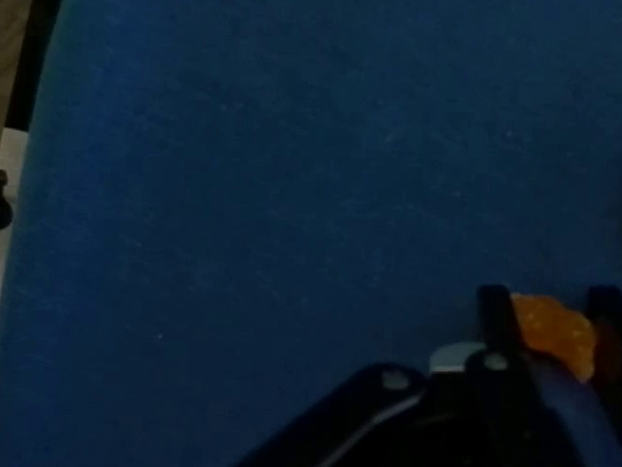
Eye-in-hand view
How far back from the lens is pixel [171, 333]? Tell me briefly.
The distance from the camera to pixel [171, 333] is 19.4 centimetres.
Would you say pixel [369, 260] or pixel [27, 154] is farther from the camera? Answer in a sentence.
In this photo, of pixel [369, 260] and pixel [27, 154], the more distant one is pixel [27, 154].
Tell me the distance between the camera and pixel [181, 72]. Tell me briefly.
Pixel [181, 72] has a depth from the camera of 19.4 centimetres.
By how much does the camera's distance to pixel [9, 296] exceed its distance to pixel [412, 407]? Answer in a sentence.
Pixel [9, 296] is farther from the camera than pixel [412, 407] by 9.4 centimetres.
At what distance from the camera does pixel [34, 315] appear? Answer in a sentence.
From the viewpoint of this photo, pixel [34, 315] is 20.6 centimetres away.
Determine the distance from pixel [181, 72] to pixel [9, 296]. Answer in a sentence.
In the real scene, pixel [181, 72] and pixel [9, 296] are separated by 7.8 centimetres, point to point.
